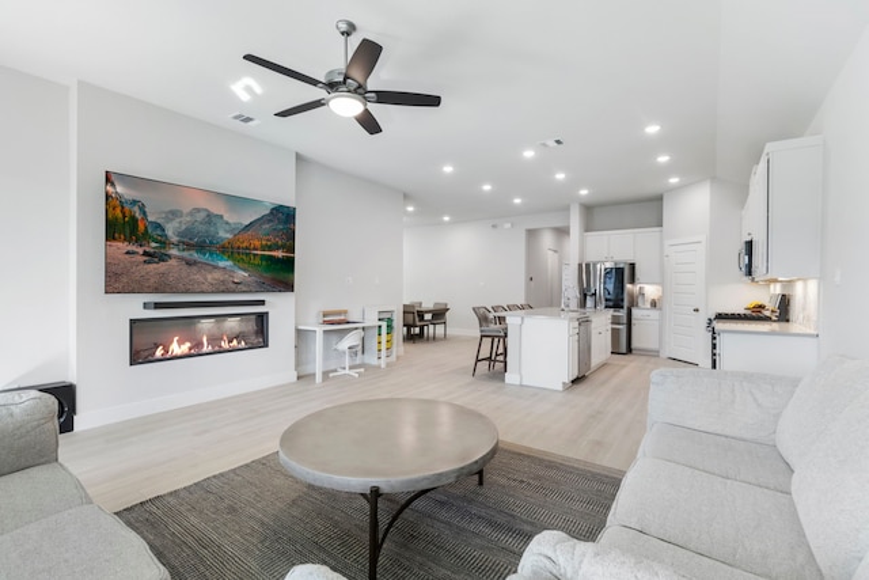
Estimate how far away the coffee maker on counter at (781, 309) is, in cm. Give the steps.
Endpoints: (781, 293), (780, 321)
Real size ≈ 32.8 cm
Size in pixels = √((781 - 780)² + (321 - 293)²) = 28 px
Focal length ≈ 400 px
Depth = focal length · real size / size in pixels = 400 · 32.8 / 28 = 468.6 cm
